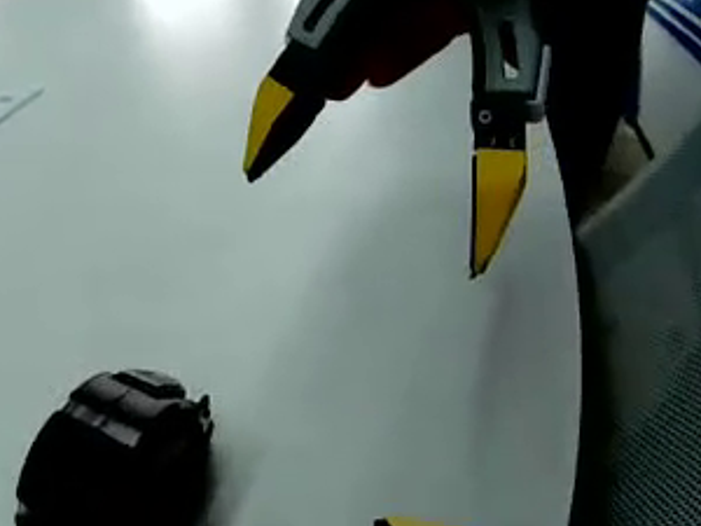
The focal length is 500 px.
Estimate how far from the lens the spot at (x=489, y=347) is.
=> 28.9cm
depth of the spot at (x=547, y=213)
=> 38.8cm
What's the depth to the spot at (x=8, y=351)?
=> 23.5cm
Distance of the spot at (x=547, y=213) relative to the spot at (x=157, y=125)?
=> 34.8cm
